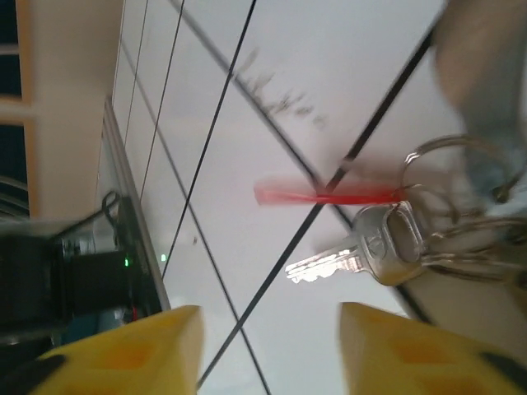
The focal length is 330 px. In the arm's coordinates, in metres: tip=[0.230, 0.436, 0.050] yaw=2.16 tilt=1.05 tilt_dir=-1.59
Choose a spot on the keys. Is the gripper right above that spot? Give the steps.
Keys: pixel (361, 251)
Going straight down, the gripper lands at: (352, 301)
Offset right in the picture ~ 0.006 m
Offset up in the picture ~ 0.018 m
Picture right, in the arm's axes = (cos(yaw), sin(yaw)) = (cos(2.16), sin(2.16)) = (-0.556, 0.831)
Picture up, in the arm's axes = (-sin(yaw), cos(yaw)) = (-0.831, -0.556)
Move = offset right * picture right + offset up * picture up = 0.006 * (-0.556, 0.831) + 0.018 * (-0.831, -0.556) = (-0.018, -0.005) m
New position = tip + move = (0.230, 0.436) + (-0.018, -0.005) = (0.212, 0.431) m
Length of the move = sqrt((-0.018)**2 + (-0.005)**2) = 0.019 m
Lined up (within 0.02 m)? 0.019 < 0.02, so yes
